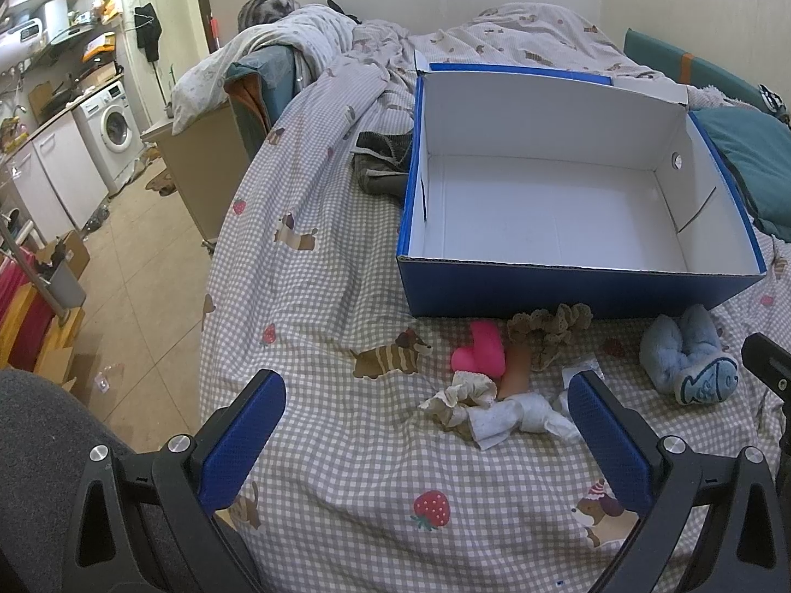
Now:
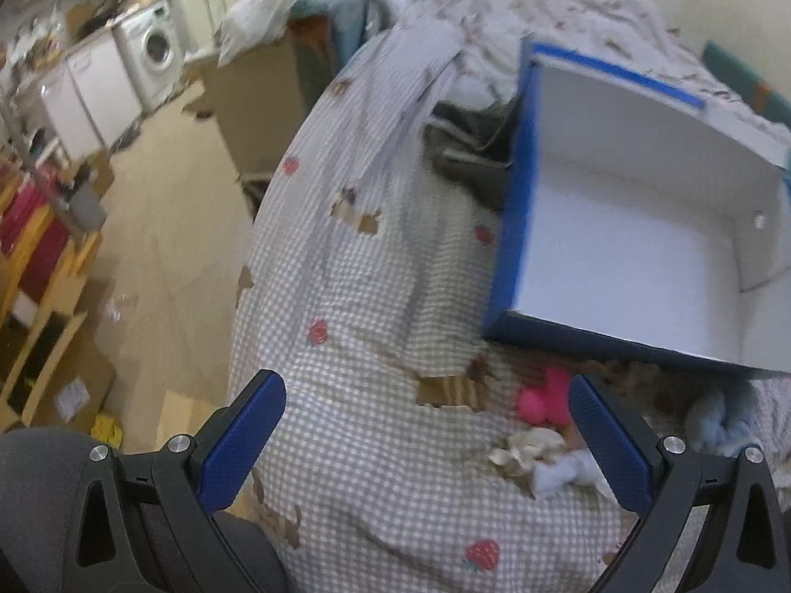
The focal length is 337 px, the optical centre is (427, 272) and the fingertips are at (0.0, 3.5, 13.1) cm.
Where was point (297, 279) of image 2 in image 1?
[249, 296]
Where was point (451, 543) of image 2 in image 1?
[396, 497]
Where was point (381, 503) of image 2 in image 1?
[326, 467]
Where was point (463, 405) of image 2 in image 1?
[395, 369]
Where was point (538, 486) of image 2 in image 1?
[478, 433]
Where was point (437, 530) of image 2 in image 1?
[381, 486]
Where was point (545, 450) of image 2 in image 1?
[473, 392]
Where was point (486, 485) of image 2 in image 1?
[423, 437]
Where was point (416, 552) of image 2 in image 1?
[363, 511]
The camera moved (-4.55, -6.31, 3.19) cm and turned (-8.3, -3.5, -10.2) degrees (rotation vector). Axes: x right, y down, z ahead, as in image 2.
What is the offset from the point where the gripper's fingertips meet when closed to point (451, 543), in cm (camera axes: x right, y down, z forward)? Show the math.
Match in image 1: (396, 497)
Lens distortion: too large to triangulate
Depth ≈ 16.3 cm
Right of the camera ≈ 1.5 cm
Down from the camera ≈ 17.2 cm
Offset = (right, down, depth) - fingertips = (1.5, 17.2, 16.3) - (0.0, 3.5, 13.1) = (1.5, 13.7, 3.2) cm
Between the fingers? no
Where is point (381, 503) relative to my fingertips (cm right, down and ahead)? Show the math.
Match in image 1: (326, 467)
Lens distortion: too large to triangulate
Depth ≈ 18.4 cm
Right of the camera ≈ -3.0 cm
Down from the camera ≈ 15.3 cm
Offset = (right, down, depth) - fingertips = (-3.0, 15.3, 18.4) - (0.0, 3.5, 13.1) = (-3.0, 11.8, 5.3) cm
Between the fingers? no
